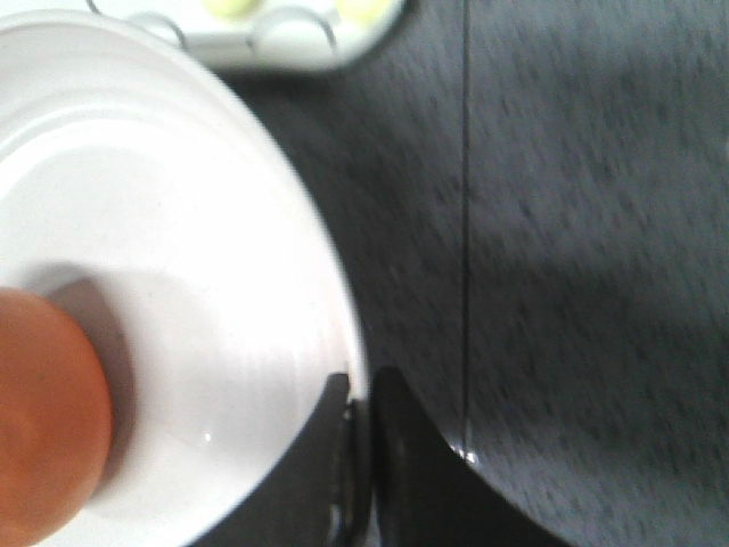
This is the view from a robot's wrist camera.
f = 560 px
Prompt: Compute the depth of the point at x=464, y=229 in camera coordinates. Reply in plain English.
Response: 18.9 centimeters.

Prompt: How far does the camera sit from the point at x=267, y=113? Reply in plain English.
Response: Estimated at 20.6 centimeters.

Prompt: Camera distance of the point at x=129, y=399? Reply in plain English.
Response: Close to 16.5 centimeters.

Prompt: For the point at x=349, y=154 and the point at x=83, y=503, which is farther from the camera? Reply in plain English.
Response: The point at x=349, y=154 lies farther out.

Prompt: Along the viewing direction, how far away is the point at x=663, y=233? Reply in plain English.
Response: It's roughly 17.6 centimeters from the lens.

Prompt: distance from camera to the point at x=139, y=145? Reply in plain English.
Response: Looks like 15.7 centimeters.

